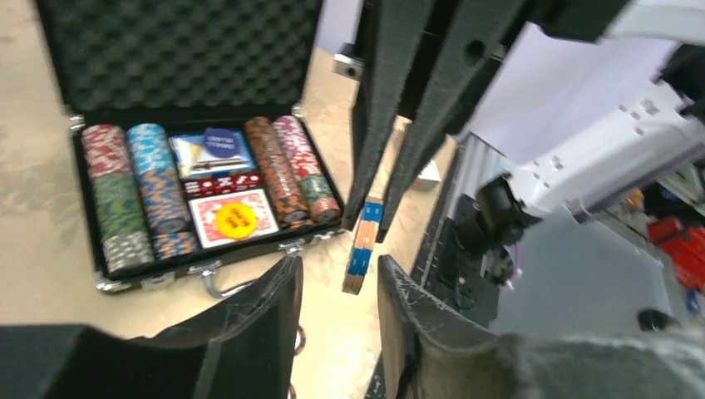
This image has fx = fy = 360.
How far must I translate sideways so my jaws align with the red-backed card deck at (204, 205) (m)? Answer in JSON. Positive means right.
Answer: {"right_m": -0.177}
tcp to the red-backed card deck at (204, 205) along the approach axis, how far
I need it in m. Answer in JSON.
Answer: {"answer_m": 0.204}
